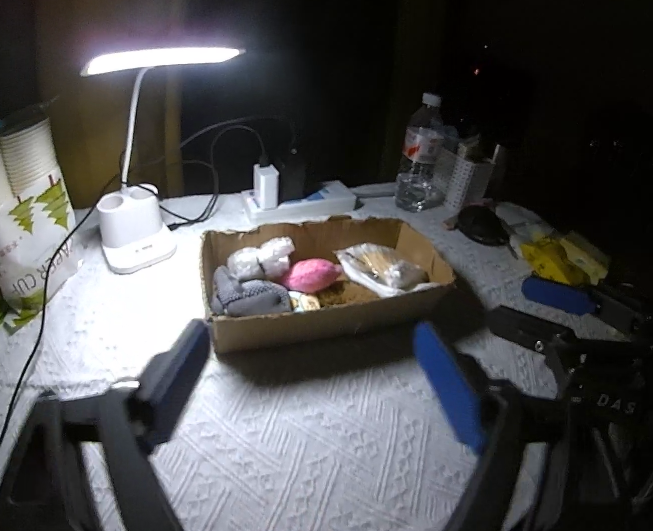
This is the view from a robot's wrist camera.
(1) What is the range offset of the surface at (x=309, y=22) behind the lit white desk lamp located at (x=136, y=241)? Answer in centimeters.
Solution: 20.9 cm.
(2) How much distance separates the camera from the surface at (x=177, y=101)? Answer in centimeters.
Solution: 46.1 cm.
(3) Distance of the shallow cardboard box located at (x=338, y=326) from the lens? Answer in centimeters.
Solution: 29.4 cm.
